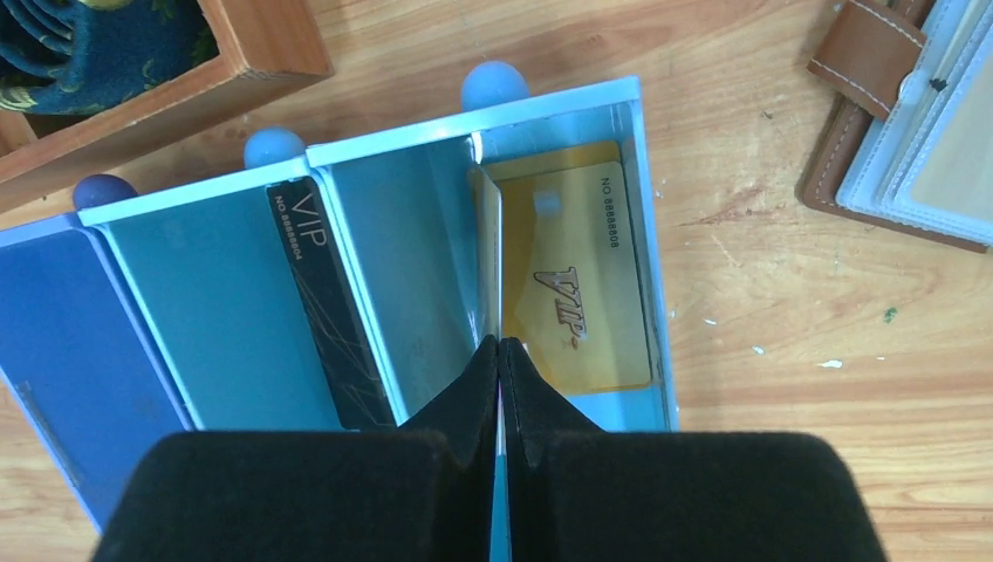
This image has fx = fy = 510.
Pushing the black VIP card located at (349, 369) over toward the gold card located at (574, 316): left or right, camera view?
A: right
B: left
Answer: A: right
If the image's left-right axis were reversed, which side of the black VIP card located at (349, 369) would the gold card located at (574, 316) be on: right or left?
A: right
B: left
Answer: B: left
